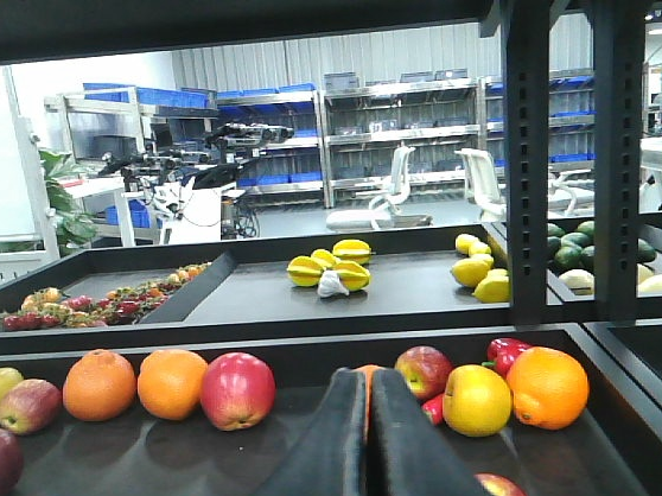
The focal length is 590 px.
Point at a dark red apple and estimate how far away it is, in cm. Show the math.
Pixel: (6, 457)
Opposite edges: (6, 431), (6, 494)
Span in pixels = 494 - 431 = 63 px
Physical span ~ 6.7 cm
Depth = focal length * physical span / span in pixels = 590 * 6.7 / 63 = 62.7 cm
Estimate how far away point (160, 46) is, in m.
1.210
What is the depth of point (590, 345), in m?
0.774
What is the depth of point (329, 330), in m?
0.959
